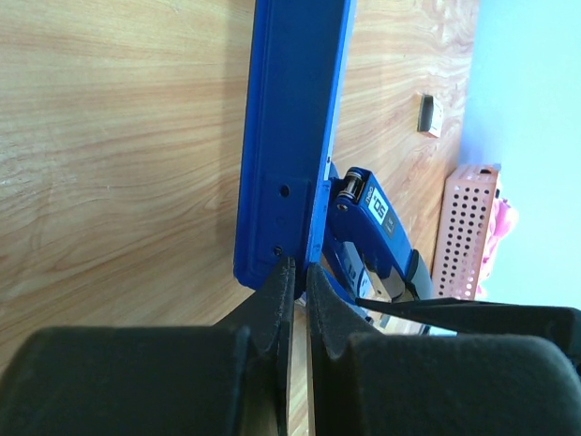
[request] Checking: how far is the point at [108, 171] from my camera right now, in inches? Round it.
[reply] 4 inches
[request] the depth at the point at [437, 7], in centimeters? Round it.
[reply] 38 centimeters
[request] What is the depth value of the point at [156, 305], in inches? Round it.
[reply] 5 inches
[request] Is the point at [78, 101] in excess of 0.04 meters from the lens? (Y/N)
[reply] Y
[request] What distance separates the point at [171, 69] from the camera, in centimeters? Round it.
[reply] 11 centimeters
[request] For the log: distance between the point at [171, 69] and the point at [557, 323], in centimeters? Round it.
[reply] 20 centimeters
